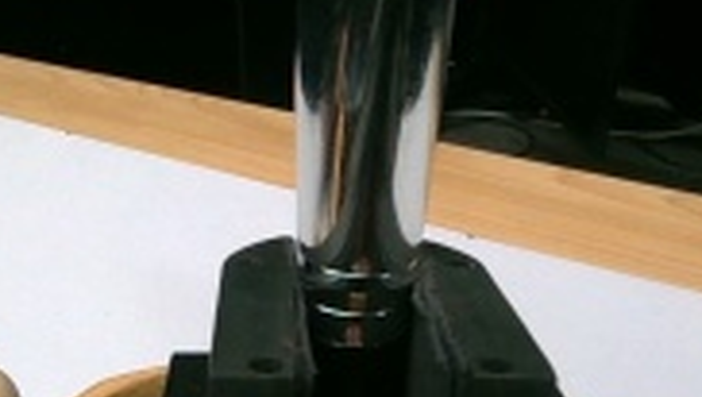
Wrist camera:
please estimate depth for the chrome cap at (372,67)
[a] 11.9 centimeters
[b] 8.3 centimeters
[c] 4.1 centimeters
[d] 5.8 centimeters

b

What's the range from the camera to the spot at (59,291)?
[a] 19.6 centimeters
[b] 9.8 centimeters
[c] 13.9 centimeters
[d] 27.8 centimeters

d

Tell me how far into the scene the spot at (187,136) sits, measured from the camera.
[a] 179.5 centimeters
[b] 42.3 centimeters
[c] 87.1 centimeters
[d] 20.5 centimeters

b

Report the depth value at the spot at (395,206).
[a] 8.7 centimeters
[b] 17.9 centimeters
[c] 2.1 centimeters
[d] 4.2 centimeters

a

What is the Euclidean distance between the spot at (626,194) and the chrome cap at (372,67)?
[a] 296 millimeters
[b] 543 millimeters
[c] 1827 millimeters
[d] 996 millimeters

a

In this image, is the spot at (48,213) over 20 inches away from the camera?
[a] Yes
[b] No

b

